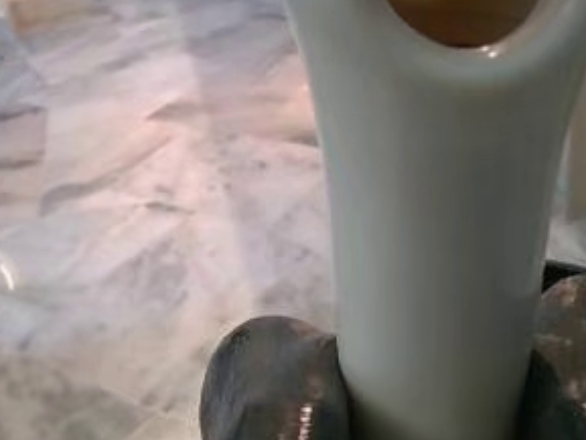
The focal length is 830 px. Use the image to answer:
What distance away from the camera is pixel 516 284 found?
0.240 feet

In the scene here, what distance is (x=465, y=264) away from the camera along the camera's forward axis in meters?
0.07

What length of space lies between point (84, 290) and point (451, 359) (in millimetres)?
1434

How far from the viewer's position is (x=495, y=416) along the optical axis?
81 mm

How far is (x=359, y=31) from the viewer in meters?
0.06

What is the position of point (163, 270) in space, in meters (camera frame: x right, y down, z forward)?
(-0.223, 0.091, 1.460)

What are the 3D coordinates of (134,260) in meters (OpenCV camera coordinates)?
(-0.280, 0.076, 1.509)

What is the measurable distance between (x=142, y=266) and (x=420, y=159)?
4.750 ft

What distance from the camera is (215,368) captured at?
11.4 cm

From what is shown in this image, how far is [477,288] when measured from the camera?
7.1cm

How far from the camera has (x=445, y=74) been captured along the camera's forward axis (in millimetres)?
62

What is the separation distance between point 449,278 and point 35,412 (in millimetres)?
1230

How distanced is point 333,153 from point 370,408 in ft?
0.09

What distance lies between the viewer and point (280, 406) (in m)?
0.07

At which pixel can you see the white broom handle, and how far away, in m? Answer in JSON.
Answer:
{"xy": [424, 240], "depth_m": 0.069}
